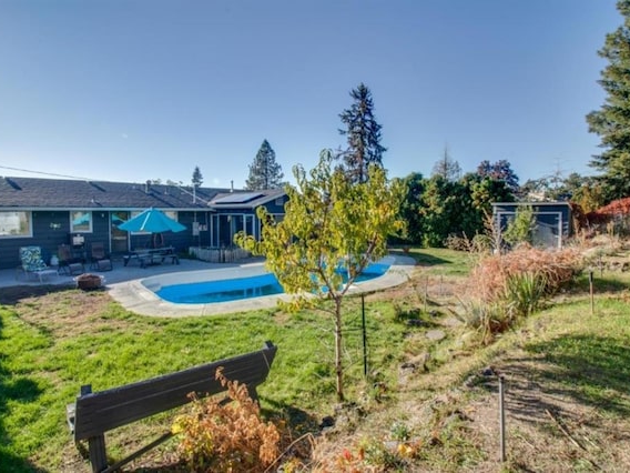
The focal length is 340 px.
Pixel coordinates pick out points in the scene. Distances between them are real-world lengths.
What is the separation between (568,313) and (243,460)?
599 cm

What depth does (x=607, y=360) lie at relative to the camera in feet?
13.2

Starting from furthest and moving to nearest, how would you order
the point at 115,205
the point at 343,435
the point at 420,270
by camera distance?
the point at 115,205
the point at 420,270
the point at 343,435

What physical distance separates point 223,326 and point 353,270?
3.74 metres

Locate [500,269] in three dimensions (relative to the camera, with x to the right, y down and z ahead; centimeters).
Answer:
(331, 58, 614)

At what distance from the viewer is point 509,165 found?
1579 inches

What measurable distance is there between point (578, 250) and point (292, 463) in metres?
8.77

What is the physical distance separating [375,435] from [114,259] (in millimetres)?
16348

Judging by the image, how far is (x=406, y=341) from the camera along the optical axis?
20.0 feet

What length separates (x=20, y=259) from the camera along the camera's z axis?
13.5 meters

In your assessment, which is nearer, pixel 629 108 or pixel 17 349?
pixel 17 349

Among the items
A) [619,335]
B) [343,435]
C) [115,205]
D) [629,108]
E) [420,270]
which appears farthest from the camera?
[629,108]

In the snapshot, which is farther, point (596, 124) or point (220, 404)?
point (596, 124)

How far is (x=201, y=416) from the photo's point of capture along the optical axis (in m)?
3.04

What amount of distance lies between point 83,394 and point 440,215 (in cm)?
2064

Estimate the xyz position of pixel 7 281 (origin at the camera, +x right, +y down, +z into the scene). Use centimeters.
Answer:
(-1028, 149, 1099)

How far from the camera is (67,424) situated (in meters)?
3.68

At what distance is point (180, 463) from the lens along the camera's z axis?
299cm

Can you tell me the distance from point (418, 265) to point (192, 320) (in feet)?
33.9

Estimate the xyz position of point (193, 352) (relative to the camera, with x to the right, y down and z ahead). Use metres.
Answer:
(-2.01, 1.92, 5.54)

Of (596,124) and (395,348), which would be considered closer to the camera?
(395,348)

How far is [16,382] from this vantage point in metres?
4.50

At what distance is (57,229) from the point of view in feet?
47.4
